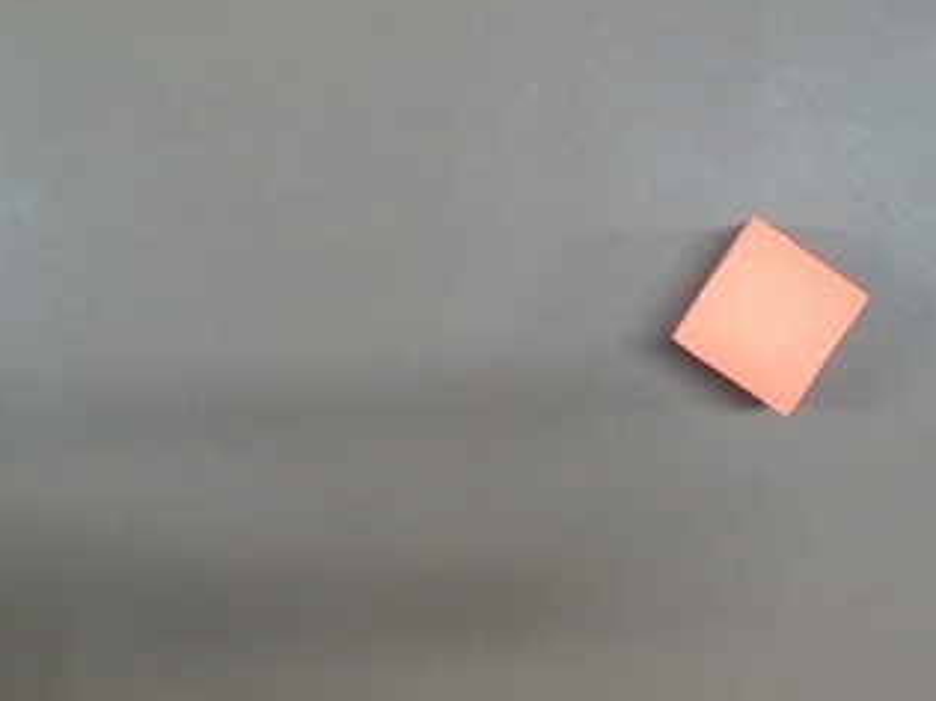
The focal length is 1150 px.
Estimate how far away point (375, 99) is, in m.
0.534
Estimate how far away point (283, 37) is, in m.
0.531
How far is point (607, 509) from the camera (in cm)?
56.4
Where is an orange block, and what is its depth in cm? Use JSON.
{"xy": [771, 316], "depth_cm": 48.7}
